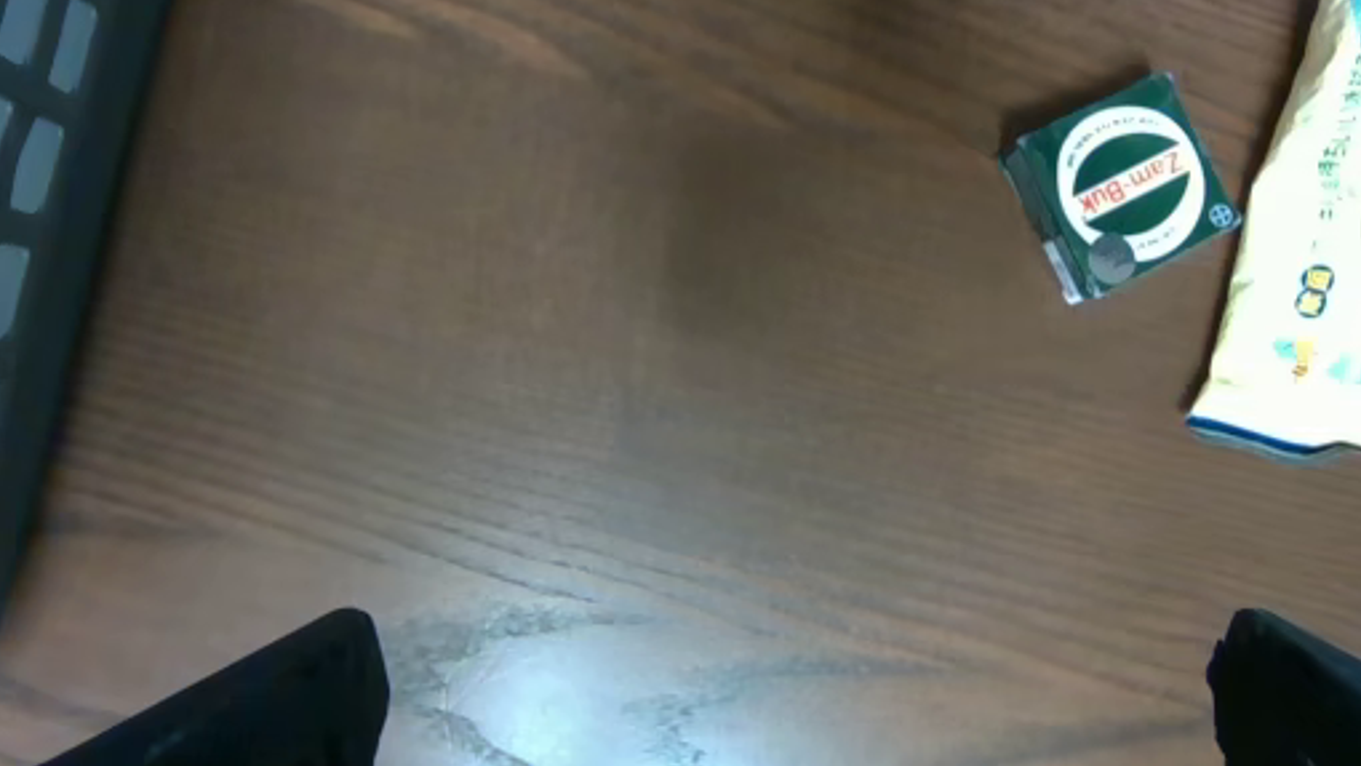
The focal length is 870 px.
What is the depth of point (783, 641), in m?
0.306
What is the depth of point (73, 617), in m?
0.276
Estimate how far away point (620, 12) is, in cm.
31.1
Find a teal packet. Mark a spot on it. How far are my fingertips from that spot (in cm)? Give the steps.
Where the fingertips would meet: pixel (782, 661), depth ≈ 9.5 cm
Teal packet: pixel (1114, 177), depth ≈ 30.4 cm
Ahead = object depth - fingertip depth = 30.4 - 9.5 = 20.9 cm
Right of the fingertips ≈ 11.5 cm
Down from the fingertips ≈ -9.6 cm
Total distance = sqrt(ahead^2 + right^2 + down^2) = sqrt(20.9^2 + 11.5^2 + (-9.6)^2) = 25.7 cm
